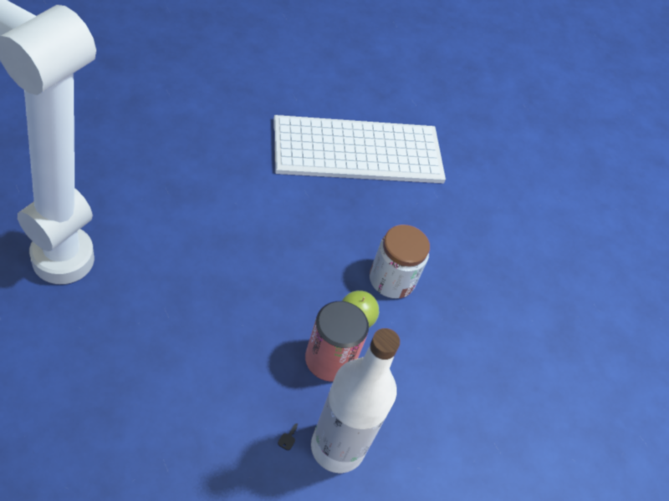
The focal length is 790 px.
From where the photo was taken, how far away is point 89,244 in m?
1.167

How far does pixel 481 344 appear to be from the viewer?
1.224 meters

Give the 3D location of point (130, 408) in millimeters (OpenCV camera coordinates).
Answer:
(-277, 215, 1068)

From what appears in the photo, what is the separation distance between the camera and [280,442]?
1.072 metres

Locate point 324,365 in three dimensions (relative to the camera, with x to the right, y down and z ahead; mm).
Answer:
(-13, 161, 1104)

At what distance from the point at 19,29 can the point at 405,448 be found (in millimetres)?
720

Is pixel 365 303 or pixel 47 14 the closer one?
pixel 47 14

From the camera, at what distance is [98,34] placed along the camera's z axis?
1480 millimetres

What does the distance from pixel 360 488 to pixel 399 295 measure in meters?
0.312

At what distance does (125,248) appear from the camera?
47.84 inches

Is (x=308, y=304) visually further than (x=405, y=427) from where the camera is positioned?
Yes

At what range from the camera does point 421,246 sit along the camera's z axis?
1.183 meters

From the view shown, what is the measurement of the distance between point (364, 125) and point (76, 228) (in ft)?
1.868

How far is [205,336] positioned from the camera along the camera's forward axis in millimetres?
1150

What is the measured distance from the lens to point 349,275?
1.257 metres

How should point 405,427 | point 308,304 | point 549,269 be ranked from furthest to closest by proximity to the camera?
point 549,269
point 308,304
point 405,427

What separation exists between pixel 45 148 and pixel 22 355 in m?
0.321

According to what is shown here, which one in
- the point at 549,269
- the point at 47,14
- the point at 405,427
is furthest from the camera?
the point at 549,269

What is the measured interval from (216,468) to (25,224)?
0.421 meters

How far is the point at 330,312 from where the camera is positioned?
3.545 feet

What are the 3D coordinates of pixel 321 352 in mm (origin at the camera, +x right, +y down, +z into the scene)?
(-18, 141, 1085)

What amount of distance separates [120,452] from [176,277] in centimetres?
28.2

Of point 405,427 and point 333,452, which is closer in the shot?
point 333,452
